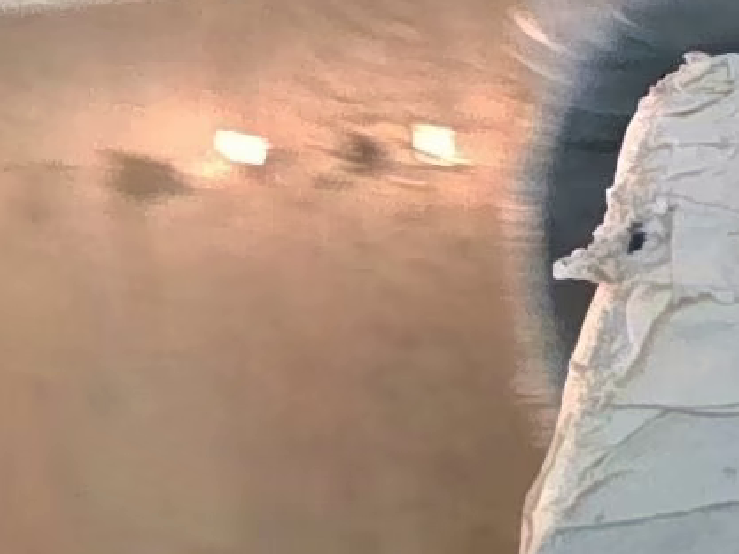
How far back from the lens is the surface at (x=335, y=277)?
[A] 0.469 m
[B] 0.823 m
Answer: [B] 0.823 m
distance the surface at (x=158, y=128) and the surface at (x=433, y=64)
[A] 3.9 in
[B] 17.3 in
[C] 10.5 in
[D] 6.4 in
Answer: [C] 10.5 in
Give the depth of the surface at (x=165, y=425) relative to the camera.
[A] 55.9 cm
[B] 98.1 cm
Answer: [B] 98.1 cm
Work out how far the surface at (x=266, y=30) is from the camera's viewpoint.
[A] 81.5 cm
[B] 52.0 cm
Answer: [A] 81.5 cm
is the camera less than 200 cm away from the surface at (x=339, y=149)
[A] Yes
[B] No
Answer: [A] Yes
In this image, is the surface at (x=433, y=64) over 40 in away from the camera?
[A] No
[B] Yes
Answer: [A] No
